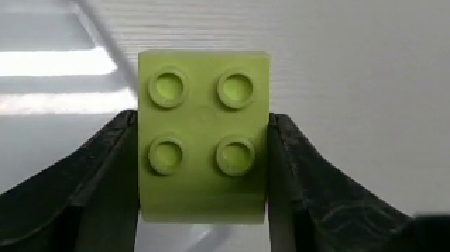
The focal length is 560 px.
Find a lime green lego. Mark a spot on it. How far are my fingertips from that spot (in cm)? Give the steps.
Where the fingertips would meet: pixel (204, 125), depth ≈ 14.9 cm
Lime green lego: pixel (202, 99), depth ≈ 13.0 cm
Ahead = object depth − fingertip depth = 13.0 − 14.9 = -1.9 cm
Right of the fingertips ≈ 0.0 cm
Down from the fingertips ≈ -0.8 cm
Straight-line distance = √(ahead² + right² + down²) = √((-1.9)² + 0.0² + (-0.8)²) = 2.1 cm
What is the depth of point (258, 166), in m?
0.133
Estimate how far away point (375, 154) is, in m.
0.345
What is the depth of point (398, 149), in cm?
34.9
